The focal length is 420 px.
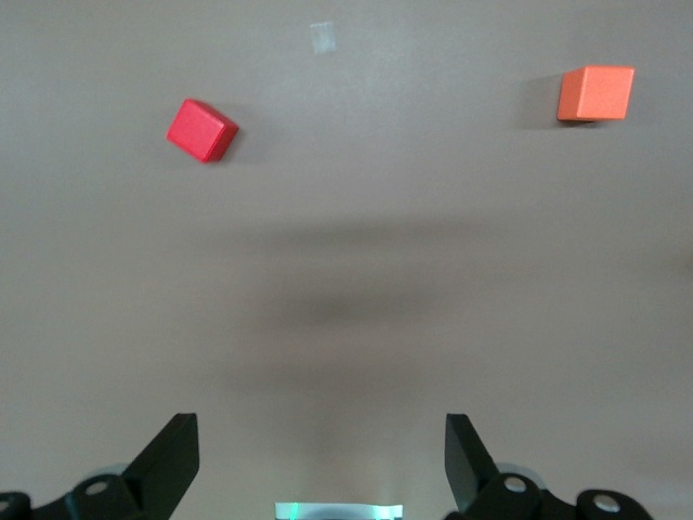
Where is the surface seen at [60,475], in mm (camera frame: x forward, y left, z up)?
(619, 431, -313)

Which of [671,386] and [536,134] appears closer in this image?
[536,134]

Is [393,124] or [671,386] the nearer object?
[393,124]

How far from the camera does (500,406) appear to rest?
570 mm

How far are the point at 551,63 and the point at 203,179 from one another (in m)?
0.41

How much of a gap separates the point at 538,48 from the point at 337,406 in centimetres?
49.7

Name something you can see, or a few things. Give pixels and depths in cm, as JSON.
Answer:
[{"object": "red block", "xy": [203, 130], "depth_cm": 42.8}, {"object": "orange cube", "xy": [595, 93], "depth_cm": 41.9}]

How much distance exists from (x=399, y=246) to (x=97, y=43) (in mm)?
404

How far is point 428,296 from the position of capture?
1.731 ft

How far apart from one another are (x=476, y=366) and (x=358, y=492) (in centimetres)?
26.1

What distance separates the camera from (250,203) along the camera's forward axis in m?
0.50

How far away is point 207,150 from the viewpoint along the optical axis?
1.428ft

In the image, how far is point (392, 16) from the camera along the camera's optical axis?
0.44m

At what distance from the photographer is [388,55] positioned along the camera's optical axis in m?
0.45

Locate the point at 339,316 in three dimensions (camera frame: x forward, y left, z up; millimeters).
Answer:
(538, 13, -67)

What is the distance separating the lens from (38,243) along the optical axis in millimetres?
519

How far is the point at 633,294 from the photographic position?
52.1 cm
